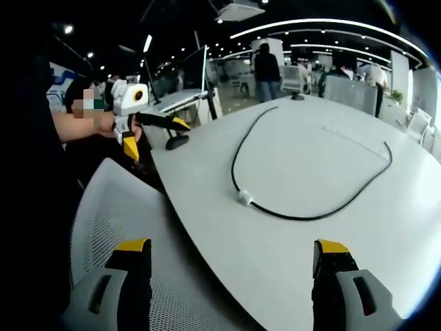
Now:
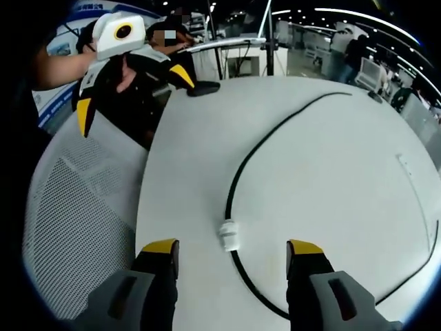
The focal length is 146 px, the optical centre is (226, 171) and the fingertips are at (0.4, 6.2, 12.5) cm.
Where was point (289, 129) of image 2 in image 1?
[248, 145]
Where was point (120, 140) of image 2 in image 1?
[140, 185]
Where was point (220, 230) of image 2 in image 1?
[238, 198]
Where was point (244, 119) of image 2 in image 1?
[217, 151]
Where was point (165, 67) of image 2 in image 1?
[169, 120]
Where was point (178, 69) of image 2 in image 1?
[178, 120]
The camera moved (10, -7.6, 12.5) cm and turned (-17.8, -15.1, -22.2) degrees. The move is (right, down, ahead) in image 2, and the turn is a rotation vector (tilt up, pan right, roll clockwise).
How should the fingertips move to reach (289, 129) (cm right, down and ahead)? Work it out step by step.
In image 1: (248, 145)
Lens distortion: too large to triangulate
Depth ≈ 24.6 cm
Right of the camera ≈ 11.7 cm
Down from the camera ≈ -7.7 cm
Offset = (right, down, depth) − fingertips = (11.7, -7.7, 24.6) − (0.4, 6.2, 12.5) = (11.3, -13.9, 12.1) cm
Would the fingertips close on that exact spot? no
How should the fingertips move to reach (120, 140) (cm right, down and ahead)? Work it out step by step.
In image 1: (140, 185)
Lens distortion: too large to triangulate
Depth ≈ 22.6 cm
Right of the camera ≈ -20.7 cm
Down from the camera ≈ -6.0 cm
Offset = (right, down, depth) − fingertips = (-20.7, -6.0, 22.6) − (0.4, 6.2, 12.5) = (-21.1, -12.2, 10.1) cm
Would the fingertips close on that exact spot? no
